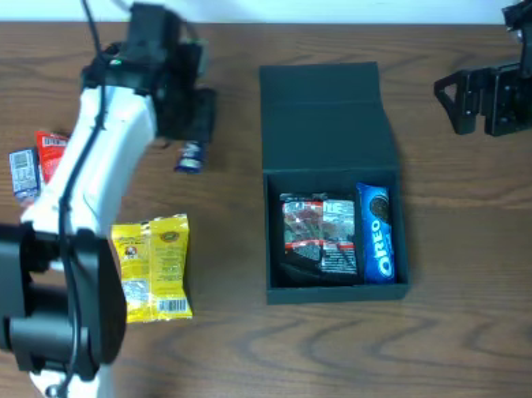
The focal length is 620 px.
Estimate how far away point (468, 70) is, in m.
0.61
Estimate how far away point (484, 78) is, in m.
0.62
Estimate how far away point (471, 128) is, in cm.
64.6
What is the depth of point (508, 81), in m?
0.61
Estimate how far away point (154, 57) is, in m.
0.67
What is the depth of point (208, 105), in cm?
79.1
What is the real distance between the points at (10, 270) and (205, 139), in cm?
36.1
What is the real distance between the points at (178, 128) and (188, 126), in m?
0.02
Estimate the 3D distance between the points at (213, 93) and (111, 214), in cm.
29.4
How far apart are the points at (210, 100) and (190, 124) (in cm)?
4.1
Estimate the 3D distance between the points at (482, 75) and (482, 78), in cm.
0.3
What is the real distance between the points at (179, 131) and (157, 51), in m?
0.14
